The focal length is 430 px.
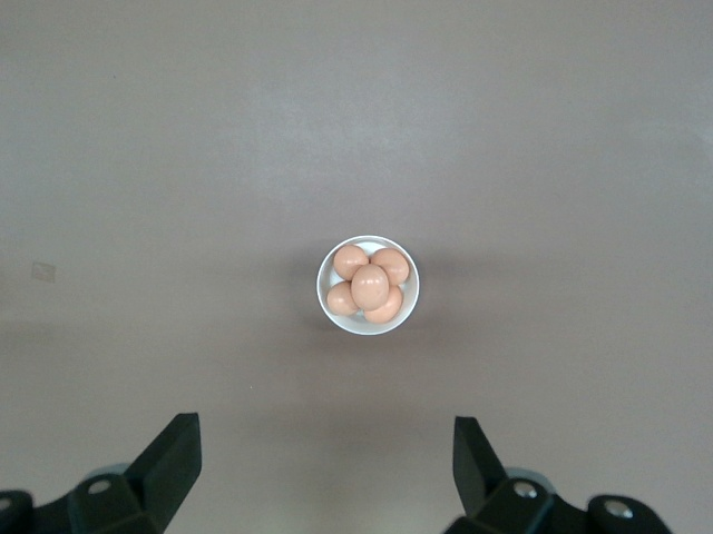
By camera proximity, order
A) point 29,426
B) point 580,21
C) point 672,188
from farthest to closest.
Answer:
point 29,426 > point 672,188 > point 580,21

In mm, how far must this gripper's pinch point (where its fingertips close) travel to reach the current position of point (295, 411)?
448

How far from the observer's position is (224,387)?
0.578 metres

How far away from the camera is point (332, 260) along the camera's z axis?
515 mm

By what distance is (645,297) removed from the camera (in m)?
0.557

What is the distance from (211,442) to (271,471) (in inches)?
3.66

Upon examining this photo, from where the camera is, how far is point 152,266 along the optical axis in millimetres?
547

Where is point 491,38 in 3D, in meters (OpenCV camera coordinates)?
(0.155, -0.269, 0.499)

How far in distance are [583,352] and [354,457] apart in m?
0.341

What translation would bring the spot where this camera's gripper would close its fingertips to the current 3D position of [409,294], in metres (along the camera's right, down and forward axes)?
(0.071, -0.029, 0.353)

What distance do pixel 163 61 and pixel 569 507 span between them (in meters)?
0.574

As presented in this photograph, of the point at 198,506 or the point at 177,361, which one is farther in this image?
the point at 198,506

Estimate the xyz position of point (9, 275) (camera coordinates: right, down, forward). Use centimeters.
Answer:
(-45.0, 0.9, 54.9)

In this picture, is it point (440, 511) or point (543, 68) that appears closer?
point (543, 68)

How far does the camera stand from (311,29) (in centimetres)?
49.7

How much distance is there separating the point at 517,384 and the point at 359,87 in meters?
0.434

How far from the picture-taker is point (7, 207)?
53.3 centimetres

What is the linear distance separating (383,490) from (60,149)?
0.614 metres

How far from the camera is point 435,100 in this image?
0.512 m

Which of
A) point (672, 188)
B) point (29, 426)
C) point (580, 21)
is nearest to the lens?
point (580, 21)

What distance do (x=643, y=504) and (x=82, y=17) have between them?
2.133 ft

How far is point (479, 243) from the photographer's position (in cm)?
54.4

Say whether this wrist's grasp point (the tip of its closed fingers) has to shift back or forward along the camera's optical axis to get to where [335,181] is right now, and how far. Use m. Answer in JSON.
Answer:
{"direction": "forward", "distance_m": 0.365}

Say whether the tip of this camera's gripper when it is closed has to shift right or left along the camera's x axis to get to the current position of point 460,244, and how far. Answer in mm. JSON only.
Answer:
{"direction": "right", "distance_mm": 139}

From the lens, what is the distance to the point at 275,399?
1.908ft

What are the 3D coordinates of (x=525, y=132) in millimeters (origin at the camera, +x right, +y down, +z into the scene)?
(201, -165, 519)

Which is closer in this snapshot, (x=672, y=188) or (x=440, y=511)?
(x=672, y=188)
